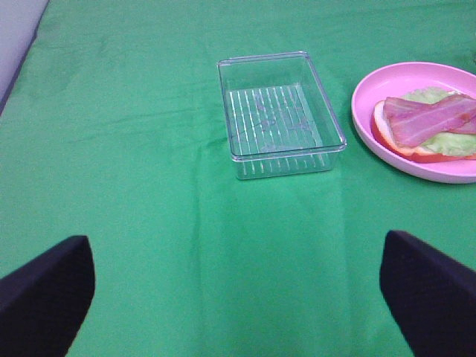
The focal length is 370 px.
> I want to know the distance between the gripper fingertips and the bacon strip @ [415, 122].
41.4 cm.
